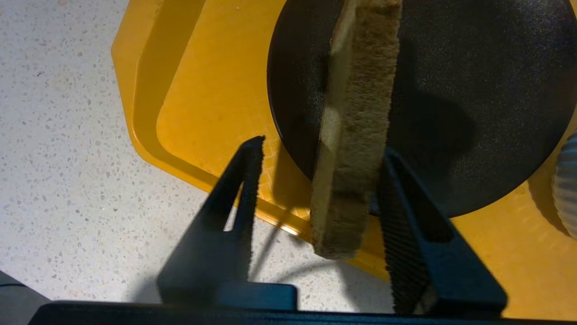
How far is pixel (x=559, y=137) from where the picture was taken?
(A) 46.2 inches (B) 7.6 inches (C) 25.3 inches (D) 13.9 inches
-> B
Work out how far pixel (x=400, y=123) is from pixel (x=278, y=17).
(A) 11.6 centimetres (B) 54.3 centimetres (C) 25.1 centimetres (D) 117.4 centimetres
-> A
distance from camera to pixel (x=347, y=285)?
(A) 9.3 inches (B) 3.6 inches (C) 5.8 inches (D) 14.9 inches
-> A
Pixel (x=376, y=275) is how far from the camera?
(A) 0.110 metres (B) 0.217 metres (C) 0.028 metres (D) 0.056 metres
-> B
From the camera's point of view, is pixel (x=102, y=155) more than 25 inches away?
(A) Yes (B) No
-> B
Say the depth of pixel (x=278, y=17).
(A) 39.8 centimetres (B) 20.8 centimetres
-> B
